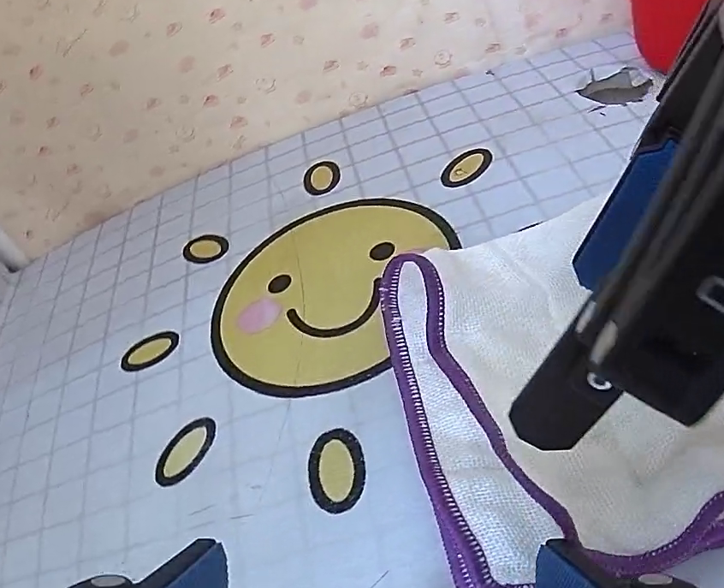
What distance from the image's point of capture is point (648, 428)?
0.174 meters

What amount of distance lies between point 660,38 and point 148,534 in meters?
0.346

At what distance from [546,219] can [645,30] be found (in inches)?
5.77

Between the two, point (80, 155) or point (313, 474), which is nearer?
point (313, 474)

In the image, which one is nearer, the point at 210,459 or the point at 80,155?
the point at 210,459

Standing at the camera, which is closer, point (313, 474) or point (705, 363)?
point (705, 363)

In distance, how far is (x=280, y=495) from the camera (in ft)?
0.700

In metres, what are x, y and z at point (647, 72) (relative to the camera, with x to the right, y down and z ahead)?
(0.162, -0.135, 0.329)

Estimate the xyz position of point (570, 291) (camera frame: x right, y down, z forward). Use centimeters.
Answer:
(7.4, -0.2, 22.1)

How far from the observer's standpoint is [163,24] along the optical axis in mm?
334

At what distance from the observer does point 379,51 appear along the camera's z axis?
1.217ft

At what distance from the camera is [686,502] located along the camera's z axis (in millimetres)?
151

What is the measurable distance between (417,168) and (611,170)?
0.326ft

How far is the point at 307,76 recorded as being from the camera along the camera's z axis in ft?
1.232

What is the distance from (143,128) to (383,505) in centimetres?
28.7

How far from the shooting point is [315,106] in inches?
15.37

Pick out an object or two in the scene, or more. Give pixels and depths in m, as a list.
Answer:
- white towel [656, 473]: 0.162 m
- pink-patterned wall [215, 10]: 0.336 m

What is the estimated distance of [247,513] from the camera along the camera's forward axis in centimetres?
21.2
